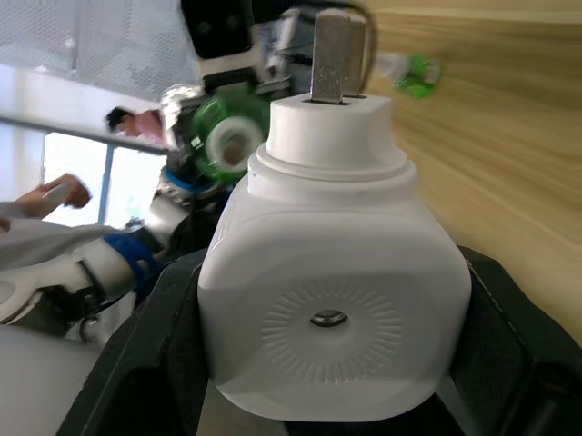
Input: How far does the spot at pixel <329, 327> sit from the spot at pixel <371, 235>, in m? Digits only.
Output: 0.026
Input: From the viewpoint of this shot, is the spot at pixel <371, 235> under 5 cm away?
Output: no
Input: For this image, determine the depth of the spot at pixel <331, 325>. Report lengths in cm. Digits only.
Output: 7.9
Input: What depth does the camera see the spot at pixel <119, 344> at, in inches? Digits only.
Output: 2.4
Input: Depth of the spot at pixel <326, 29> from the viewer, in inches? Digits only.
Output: 2.7
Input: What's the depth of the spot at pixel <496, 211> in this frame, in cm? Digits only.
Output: 30.5
